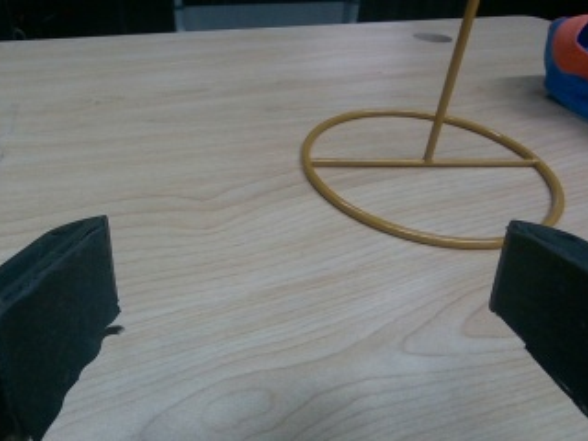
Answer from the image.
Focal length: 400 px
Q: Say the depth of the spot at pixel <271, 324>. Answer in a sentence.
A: The camera sees the spot at pixel <271, 324> at a depth of 0.160 m.
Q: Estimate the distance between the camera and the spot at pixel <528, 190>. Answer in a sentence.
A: From the viewpoint of this photo, the spot at pixel <528, 190> is 0.252 m away.
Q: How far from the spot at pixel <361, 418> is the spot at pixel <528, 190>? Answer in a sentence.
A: The distance of the spot at pixel <528, 190> from the spot at pixel <361, 418> is about 0.188 m.
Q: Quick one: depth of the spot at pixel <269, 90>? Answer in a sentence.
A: Along the camera's viewing axis, the spot at pixel <269, 90> is 0.355 m out.
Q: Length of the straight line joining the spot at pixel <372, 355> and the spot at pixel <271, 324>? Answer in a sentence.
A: distance from the spot at pixel <372, 355> to the spot at pixel <271, 324> is roughly 0.041 m
